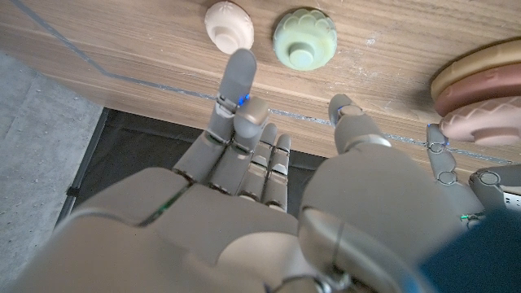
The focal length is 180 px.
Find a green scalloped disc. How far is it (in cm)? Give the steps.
Pixel: (305, 37)
Edges: (273, 39), (336, 39)
Size in pixels = 336 - 273 = 63 px
Actual size ~ 5.9 cm
Depth = focal length * actual size / size in pixels = 180 * 5.9 / 63 = 16.9 cm
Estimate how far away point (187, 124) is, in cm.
57.1
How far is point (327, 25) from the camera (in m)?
0.159
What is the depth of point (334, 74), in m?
0.230
